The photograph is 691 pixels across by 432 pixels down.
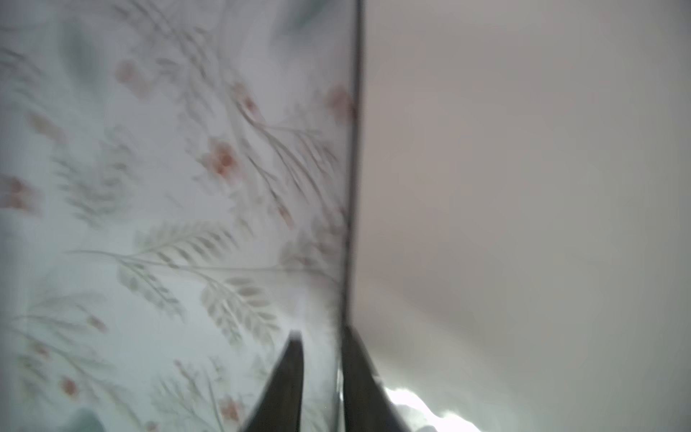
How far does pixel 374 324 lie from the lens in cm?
10.1

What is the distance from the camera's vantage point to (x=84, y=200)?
0.116 metres

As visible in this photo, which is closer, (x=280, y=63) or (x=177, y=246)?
(x=280, y=63)

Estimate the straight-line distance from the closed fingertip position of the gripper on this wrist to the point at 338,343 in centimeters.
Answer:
1.3

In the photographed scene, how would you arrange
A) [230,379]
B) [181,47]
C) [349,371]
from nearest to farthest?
[349,371], [181,47], [230,379]

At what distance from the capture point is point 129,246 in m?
0.116

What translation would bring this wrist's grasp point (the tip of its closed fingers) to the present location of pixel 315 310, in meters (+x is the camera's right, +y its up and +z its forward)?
(-0.003, 0.012, 0.010)

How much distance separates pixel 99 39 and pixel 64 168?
0.192 feet

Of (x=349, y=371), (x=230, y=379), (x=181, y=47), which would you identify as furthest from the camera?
(x=230, y=379)

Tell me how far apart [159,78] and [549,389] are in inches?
7.60

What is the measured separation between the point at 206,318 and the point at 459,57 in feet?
0.469

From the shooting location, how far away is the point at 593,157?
7.9 centimetres

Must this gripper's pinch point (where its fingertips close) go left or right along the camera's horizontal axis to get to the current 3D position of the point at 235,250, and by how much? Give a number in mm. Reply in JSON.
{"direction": "left", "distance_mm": 39}

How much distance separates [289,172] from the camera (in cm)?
9.7

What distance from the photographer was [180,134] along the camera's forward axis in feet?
0.335

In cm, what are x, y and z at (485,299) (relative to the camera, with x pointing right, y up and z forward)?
(6.1, -3.0, 9.2)

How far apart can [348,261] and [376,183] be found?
32 mm

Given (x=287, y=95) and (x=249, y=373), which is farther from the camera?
(x=249, y=373)

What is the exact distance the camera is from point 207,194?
4.11 inches

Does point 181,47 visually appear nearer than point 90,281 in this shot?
Yes

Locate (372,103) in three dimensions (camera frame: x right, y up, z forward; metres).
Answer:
(0.017, 0.038, 0.088)

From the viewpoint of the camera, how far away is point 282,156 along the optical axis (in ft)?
0.316

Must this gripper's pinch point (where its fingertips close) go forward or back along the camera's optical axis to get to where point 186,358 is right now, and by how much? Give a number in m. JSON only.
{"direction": "forward", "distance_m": 0.027}

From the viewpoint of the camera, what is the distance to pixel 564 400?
3.65 inches

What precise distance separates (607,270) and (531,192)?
0.036 meters

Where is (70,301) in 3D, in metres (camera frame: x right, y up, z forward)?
(-0.135, -0.043, 0.128)
